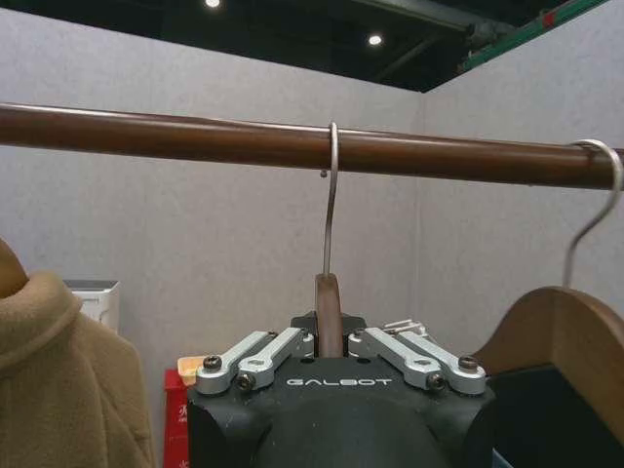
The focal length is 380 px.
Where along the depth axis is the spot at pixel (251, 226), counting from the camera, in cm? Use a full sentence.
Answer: The distance from the camera to the spot at pixel (251, 226) is 101.3 cm.
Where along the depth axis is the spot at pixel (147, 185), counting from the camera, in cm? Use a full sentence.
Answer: The distance from the camera to the spot at pixel (147, 185) is 91.9 cm.
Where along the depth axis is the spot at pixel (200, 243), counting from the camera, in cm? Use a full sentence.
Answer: The distance from the camera to the spot at pixel (200, 243) is 97.3 cm.
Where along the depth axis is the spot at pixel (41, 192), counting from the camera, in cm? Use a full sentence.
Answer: The distance from the camera to the spot at pixel (41, 192) is 85.5 cm.
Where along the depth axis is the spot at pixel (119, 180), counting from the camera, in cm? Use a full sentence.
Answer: The distance from the camera to the spot at pixel (119, 180) is 89.9 cm.
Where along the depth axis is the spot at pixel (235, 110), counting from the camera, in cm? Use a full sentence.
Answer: The distance from the camera to the spot at pixel (235, 110) is 98.6 cm.
